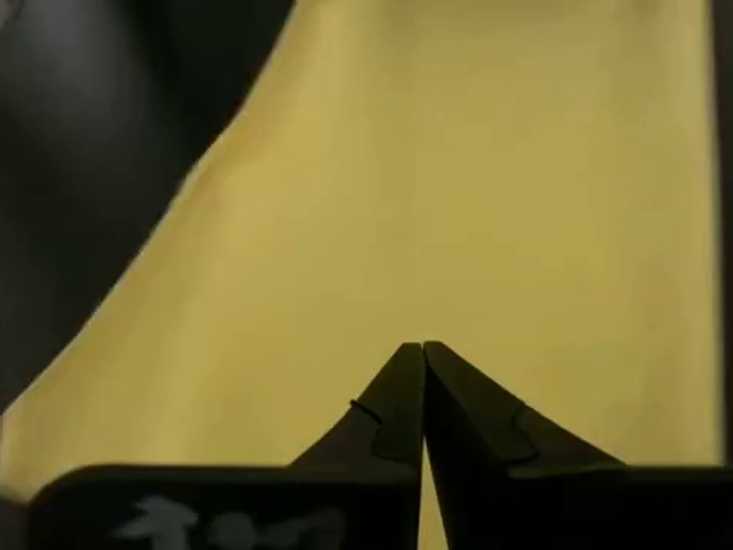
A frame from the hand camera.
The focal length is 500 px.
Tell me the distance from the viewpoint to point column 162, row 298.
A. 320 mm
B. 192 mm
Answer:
B. 192 mm
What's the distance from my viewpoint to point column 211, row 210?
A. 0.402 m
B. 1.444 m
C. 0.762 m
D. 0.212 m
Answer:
D. 0.212 m
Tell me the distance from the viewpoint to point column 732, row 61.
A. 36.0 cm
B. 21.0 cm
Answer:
B. 21.0 cm
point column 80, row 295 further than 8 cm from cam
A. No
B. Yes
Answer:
B. Yes
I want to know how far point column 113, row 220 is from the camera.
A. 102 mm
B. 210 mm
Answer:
B. 210 mm
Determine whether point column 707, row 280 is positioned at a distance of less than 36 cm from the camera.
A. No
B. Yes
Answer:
B. Yes
